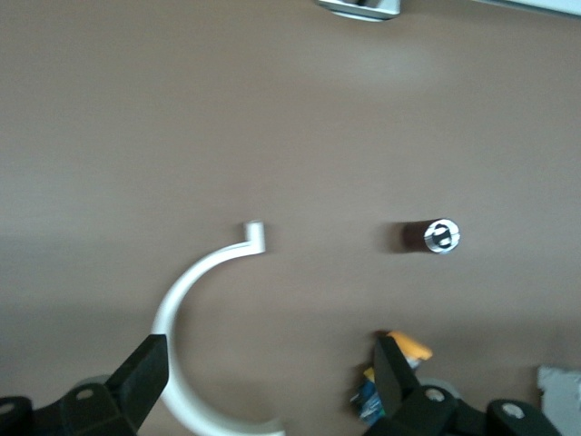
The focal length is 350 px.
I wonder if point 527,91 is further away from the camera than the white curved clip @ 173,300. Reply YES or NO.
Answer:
YES
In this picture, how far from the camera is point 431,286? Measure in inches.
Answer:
Point 431,286 appears at a camera distance of 13.3 in.
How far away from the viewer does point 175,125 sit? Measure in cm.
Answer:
The depth of point 175,125 is 30.2 cm.
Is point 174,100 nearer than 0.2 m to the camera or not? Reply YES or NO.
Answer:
NO
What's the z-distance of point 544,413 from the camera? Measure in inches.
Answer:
The distance from the camera to point 544,413 is 13.6 in.
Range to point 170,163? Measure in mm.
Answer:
The range from the camera to point 170,163 is 300 mm.
